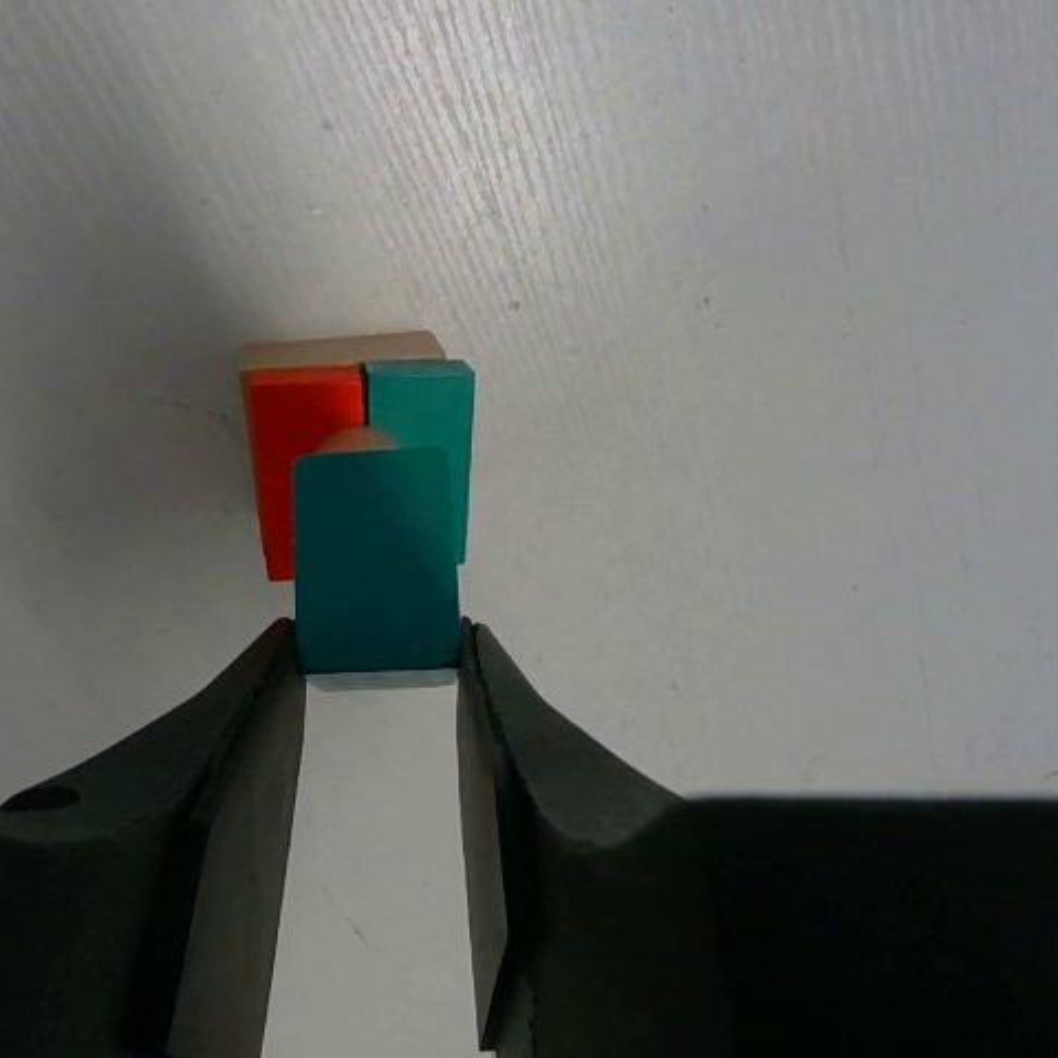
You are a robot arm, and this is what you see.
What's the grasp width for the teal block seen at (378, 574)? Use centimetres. 2.4cm.
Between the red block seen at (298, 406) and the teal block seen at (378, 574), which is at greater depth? The red block.
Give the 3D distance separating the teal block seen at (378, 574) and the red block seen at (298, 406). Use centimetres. 7.4cm.
